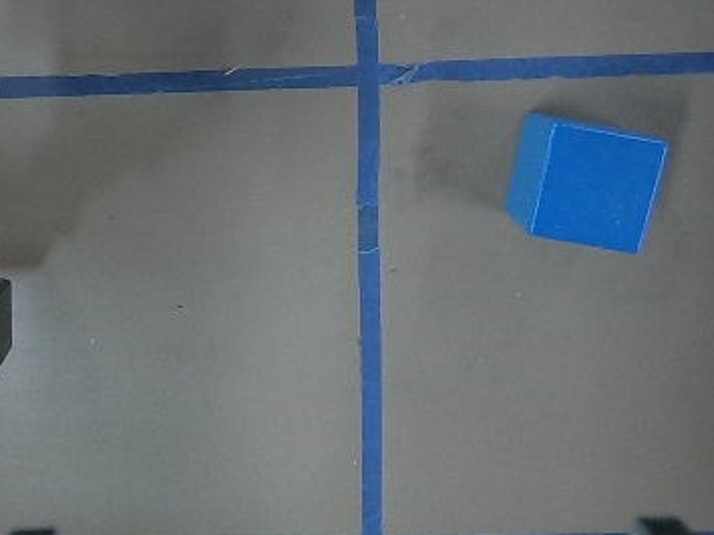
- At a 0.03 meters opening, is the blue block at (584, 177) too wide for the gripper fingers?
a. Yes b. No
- a.
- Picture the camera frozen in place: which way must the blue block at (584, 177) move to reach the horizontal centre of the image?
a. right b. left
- b.
